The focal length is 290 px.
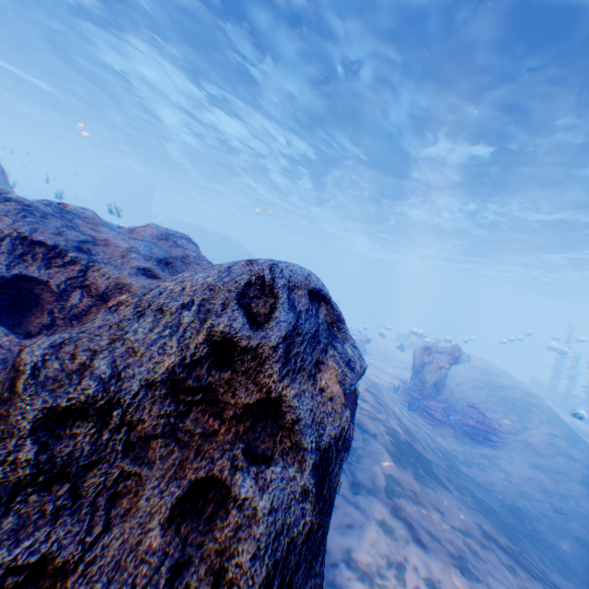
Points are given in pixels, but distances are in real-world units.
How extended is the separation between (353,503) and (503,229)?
2786 centimetres

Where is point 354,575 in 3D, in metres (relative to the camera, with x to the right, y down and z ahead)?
(0.59, 2.75, 2.88)

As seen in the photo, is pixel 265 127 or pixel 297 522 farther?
pixel 265 127

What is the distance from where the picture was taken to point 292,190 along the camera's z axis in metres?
31.3

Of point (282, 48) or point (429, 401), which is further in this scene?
point (282, 48)

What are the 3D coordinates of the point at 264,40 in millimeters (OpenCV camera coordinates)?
(-1236, -10517, 12172)

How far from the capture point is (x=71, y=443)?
3.92 feet

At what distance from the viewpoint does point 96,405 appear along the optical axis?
1.24 metres

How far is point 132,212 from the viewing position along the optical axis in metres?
39.9

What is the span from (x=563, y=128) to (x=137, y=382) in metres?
17.4

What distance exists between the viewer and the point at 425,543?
348cm

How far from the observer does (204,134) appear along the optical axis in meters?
23.8

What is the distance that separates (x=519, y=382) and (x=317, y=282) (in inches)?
848

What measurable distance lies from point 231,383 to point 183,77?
67.8 feet

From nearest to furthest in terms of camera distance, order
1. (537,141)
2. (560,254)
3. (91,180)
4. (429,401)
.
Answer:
(429,401) < (537,141) < (560,254) < (91,180)

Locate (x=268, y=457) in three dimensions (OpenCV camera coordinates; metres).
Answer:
(-0.12, 0.75, 1.35)

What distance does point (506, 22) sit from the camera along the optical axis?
873cm

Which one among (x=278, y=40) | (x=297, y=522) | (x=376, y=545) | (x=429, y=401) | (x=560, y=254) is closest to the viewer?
(x=297, y=522)

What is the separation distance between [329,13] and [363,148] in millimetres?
8860

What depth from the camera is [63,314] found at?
2.55 meters

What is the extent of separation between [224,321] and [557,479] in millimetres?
10811

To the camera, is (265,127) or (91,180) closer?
(265,127)

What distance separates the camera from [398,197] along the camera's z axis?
24469mm
